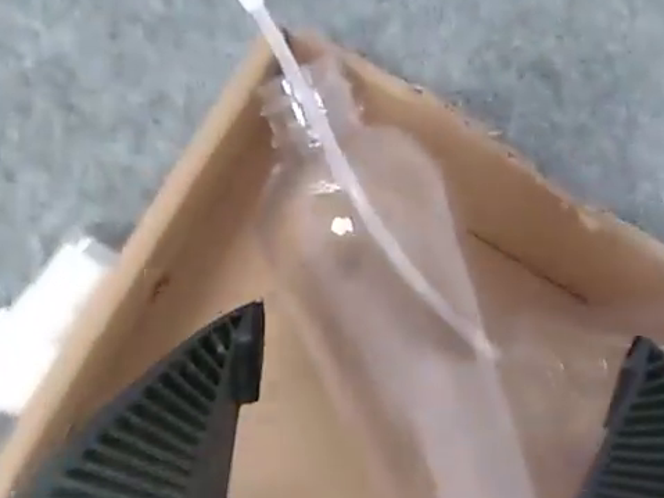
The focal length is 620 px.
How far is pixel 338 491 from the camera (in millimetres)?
167

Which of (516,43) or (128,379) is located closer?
(128,379)

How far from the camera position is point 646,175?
20.6 cm

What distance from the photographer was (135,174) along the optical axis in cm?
17.0

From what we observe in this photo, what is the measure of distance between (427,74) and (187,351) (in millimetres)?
125

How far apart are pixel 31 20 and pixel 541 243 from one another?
0.152 m

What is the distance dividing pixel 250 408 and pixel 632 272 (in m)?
0.102

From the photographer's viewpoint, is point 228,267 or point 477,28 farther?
point 477,28

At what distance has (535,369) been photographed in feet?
0.597

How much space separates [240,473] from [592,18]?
0.600 feet

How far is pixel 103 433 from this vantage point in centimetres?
9.1

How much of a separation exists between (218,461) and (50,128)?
4.36 inches

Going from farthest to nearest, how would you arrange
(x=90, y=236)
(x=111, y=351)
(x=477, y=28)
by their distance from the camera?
(x=477, y=28) → (x=90, y=236) → (x=111, y=351)

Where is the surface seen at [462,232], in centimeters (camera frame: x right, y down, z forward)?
(3.8, -0.5, 18.4)

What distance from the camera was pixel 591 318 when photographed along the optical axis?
7.26 inches

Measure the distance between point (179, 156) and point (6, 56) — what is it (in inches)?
2.07

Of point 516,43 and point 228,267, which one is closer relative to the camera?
point 228,267

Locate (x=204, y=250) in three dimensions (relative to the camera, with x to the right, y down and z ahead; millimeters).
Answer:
(-34, 0, 168)

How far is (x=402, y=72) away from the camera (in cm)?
19.2

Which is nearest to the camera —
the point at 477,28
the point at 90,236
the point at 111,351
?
the point at 111,351

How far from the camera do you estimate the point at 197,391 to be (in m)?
0.102

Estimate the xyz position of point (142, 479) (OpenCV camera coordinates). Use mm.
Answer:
(-26, 31, 87)

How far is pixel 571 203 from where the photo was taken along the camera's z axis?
5.60 inches
